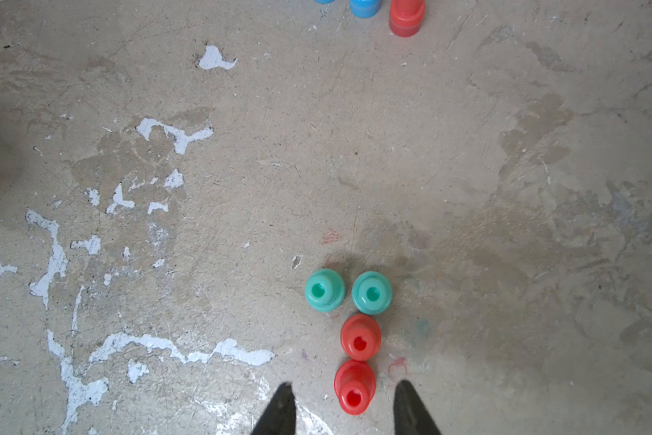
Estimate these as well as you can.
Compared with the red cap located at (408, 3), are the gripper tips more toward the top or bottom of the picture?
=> bottom
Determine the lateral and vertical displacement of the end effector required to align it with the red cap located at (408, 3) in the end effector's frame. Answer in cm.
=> right by 4.5 and up by 12.5
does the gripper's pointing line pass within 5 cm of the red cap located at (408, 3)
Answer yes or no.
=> no
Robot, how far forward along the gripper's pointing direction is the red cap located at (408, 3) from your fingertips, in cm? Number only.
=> 19.7
